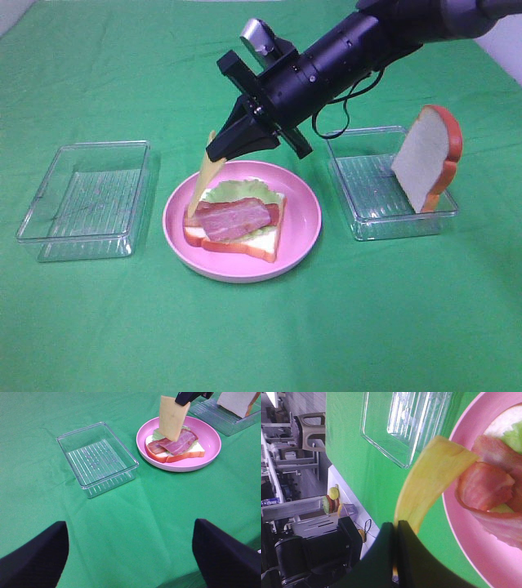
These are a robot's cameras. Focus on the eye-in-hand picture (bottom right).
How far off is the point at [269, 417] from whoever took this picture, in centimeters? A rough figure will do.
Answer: 382 cm
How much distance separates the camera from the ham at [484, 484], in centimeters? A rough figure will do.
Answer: 18 cm
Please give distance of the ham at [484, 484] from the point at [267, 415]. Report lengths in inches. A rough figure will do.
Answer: 178 in
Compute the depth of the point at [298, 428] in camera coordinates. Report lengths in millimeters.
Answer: 1900 mm
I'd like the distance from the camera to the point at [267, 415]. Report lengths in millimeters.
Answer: 3802 mm
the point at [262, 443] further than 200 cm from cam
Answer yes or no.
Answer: Yes
